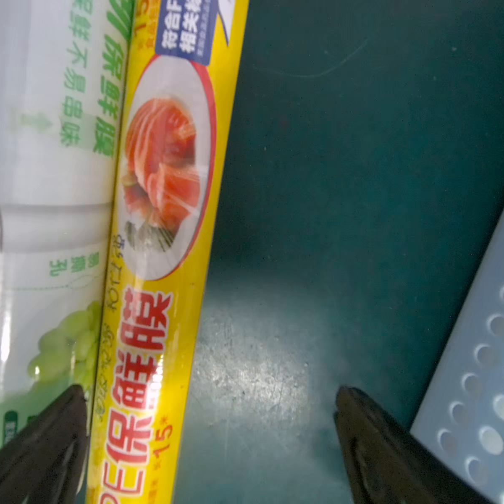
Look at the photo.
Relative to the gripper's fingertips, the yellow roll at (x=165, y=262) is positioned 1.7 centimetres to the left, 4.0 centimetres up and 2.0 centimetres forward.
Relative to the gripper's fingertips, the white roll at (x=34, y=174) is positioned 5.3 centimetres to the left, 6.8 centimetres up and 2.0 centimetres forward.
